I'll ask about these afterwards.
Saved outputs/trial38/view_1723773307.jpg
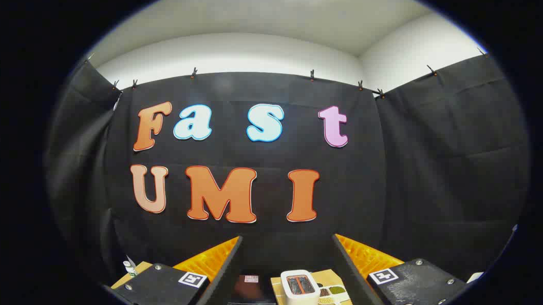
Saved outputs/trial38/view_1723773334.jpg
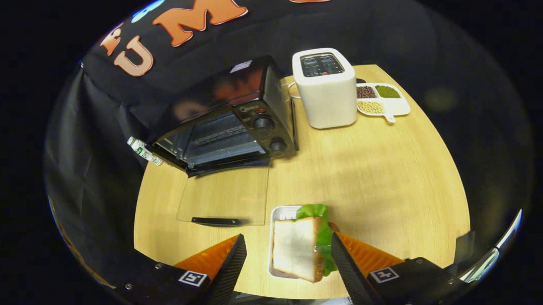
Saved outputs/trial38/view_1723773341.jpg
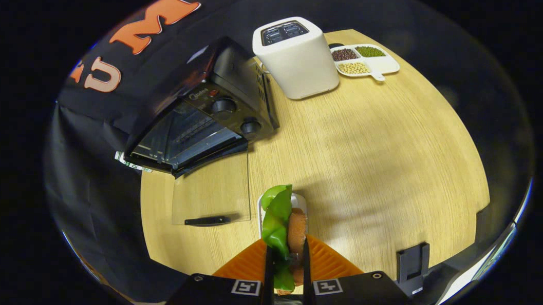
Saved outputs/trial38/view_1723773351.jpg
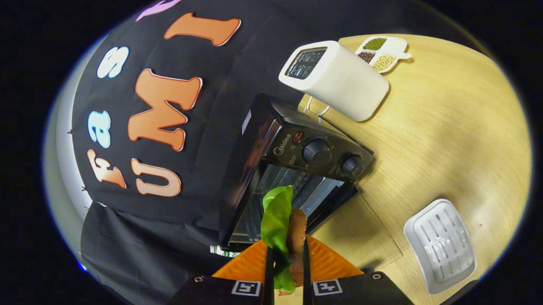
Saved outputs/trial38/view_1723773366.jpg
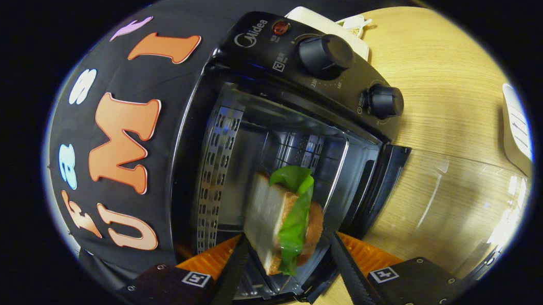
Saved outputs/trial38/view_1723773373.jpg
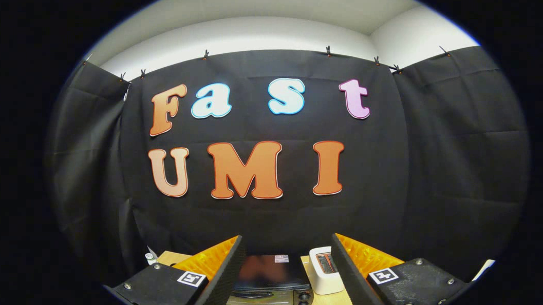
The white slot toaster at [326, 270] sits 39 centimeters from the camera.
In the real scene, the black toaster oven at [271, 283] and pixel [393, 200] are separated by 82 centimeters, point to point.
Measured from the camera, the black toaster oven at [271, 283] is 31 centimeters away.
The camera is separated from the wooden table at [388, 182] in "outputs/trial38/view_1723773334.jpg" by 26 centimeters.
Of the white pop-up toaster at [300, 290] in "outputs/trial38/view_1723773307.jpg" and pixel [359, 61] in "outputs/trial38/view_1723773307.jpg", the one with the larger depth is pixel [359, 61] in "outputs/trial38/view_1723773307.jpg".
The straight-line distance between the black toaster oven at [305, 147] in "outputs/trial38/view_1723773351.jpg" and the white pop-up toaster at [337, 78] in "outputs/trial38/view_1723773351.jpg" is 14 centimeters.
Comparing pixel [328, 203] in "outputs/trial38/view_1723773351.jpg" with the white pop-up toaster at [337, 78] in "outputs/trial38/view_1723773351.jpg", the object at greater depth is pixel [328, 203] in "outputs/trial38/view_1723773351.jpg".
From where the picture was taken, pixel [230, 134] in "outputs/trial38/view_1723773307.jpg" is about 82 centimeters away.
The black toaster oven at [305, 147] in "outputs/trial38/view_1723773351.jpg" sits 20 centimeters from the camera.
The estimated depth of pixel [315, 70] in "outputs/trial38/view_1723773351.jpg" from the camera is 23 centimeters.
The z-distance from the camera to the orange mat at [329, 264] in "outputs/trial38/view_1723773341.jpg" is 8 centimeters.
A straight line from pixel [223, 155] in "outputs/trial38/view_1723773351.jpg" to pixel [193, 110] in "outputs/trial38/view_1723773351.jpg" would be 27 centimeters long.
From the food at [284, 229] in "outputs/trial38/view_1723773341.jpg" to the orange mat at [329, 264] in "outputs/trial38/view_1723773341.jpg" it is 5 centimeters.
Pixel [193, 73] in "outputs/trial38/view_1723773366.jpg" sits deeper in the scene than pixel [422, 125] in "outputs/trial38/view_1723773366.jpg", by 31 centimeters.
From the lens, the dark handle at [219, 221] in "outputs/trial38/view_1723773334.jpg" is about 33 centimeters away.
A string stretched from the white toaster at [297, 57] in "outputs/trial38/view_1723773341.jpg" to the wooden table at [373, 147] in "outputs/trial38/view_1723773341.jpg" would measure 21 centimeters.
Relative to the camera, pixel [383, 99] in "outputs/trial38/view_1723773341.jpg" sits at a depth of 25 centimeters.
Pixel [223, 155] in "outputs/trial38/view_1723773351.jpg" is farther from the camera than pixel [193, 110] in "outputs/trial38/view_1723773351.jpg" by 15 centimeters.
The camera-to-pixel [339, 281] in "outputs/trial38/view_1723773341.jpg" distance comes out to 5 centimeters.
